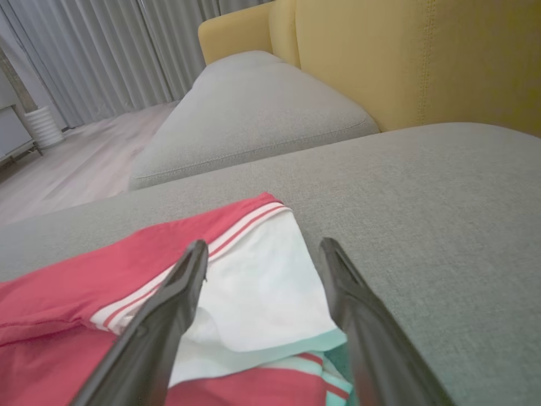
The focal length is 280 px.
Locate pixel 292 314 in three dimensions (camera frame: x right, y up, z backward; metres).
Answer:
(0.012, -0.063, -0.153)

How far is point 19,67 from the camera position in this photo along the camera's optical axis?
9.510ft

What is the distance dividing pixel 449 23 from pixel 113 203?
0.549m

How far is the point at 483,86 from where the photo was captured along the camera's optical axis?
466 millimetres

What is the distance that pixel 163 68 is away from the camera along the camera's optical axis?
129.70 inches

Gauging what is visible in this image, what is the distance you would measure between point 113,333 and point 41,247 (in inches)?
8.31

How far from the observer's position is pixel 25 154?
267.9 cm

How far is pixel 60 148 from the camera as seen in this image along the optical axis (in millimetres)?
2629

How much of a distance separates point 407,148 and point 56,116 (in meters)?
4.281

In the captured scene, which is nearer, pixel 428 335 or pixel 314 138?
pixel 428 335

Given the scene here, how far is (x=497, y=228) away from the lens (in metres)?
0.202

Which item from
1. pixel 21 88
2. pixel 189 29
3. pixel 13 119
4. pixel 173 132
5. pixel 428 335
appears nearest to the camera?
pixel 428 335

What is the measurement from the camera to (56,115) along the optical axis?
3396mm

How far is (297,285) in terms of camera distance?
0.171m

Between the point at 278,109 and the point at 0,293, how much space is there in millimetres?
573

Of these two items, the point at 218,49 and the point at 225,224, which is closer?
the point at 225,224

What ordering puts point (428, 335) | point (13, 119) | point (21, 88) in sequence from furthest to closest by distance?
point (21, 88), point (13, 119), point (428, 335)

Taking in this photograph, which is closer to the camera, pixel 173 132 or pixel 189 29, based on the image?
pixel 173 132

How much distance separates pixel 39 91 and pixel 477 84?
4.175 metres

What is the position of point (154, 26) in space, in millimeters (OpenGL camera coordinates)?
(-1259, 1912, -3090)

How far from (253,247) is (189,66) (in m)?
3.632

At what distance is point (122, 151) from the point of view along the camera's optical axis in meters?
2.011

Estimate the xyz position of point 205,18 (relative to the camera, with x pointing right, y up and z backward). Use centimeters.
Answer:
(-70.5, 198.4, -310.8)
